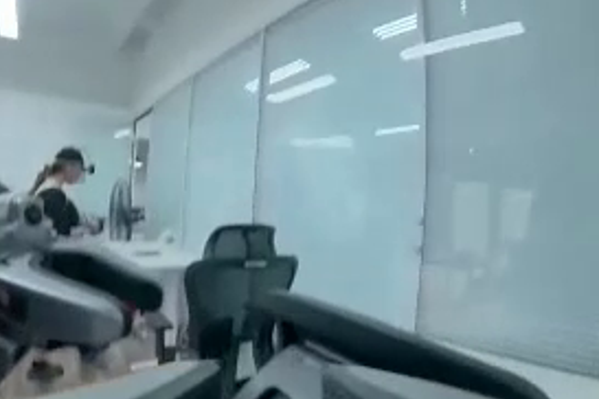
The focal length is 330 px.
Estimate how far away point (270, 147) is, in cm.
199.4
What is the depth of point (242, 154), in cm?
223.9
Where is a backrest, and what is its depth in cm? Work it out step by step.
Pixel: (233, 242)
Edge pixels: (209, 241), (273, 241)
Size in pixels = 273 - 209 = 64 px
Actual size ≈ 26.8 cm
Depth = focal length × actual size / size in pixels = 330 × 26.8 / 64 = 138.2 cm
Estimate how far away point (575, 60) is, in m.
0.809
